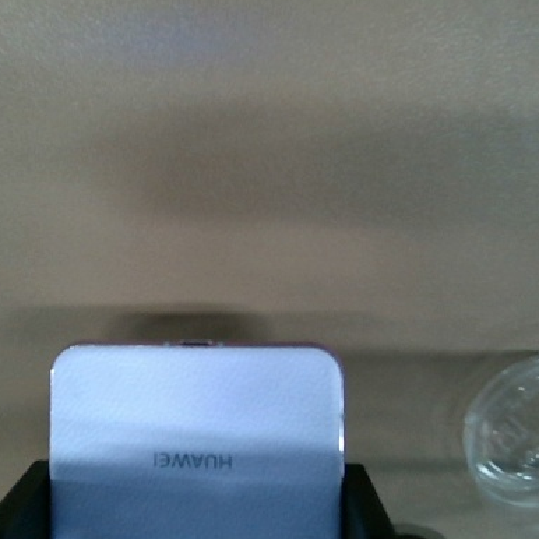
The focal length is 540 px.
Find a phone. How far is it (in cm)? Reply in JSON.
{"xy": [197, 457], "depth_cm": 13.5}
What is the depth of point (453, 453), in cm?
19.6
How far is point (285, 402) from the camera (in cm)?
13.5
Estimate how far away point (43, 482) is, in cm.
13.9
